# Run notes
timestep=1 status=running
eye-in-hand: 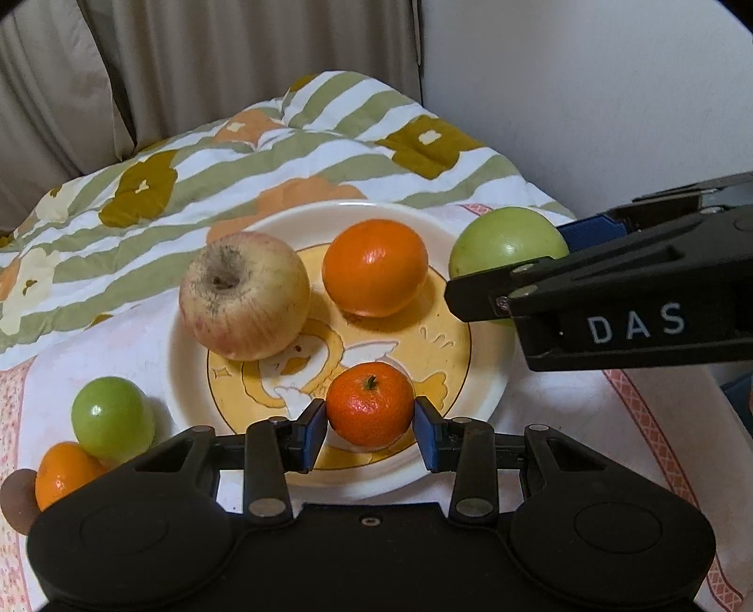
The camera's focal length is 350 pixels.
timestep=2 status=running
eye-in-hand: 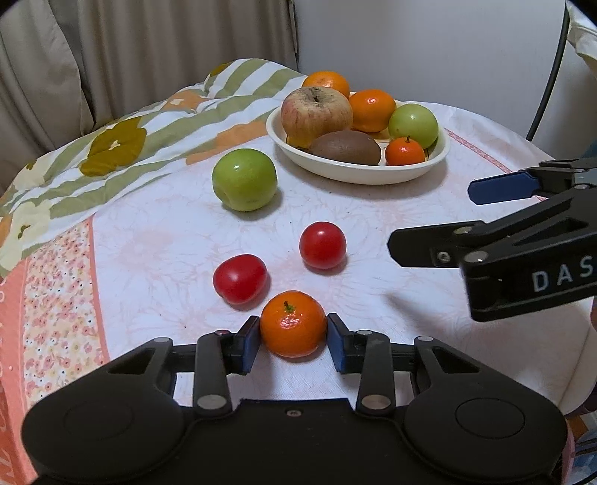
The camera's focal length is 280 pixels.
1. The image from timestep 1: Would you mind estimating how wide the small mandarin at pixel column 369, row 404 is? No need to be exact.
approximately 0.04 m
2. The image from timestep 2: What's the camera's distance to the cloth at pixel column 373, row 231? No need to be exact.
approximately 0.21 m
